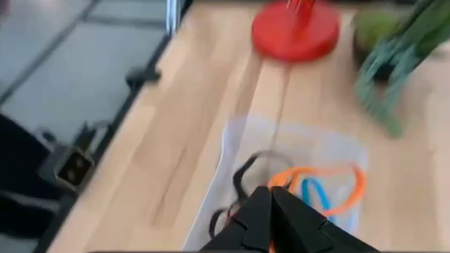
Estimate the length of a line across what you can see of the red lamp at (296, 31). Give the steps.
Real span ≈ 13.7 cm
Opposite edges: (252, 31), (339, 31)
Span in the image = 339 - 252 = 87 px
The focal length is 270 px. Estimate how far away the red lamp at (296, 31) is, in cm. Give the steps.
Distance from the camera = focal length * real span / span in the image = 270 * 13.7 / 87 = 42.5 cm
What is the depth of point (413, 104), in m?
0.358
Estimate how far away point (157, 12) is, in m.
2.032
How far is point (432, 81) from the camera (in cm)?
37.5
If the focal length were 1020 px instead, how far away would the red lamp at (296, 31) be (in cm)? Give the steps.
Distance from the camera = focal length * real span / span in the image = 1020 * 13.7 / 87 = 160.6 cm
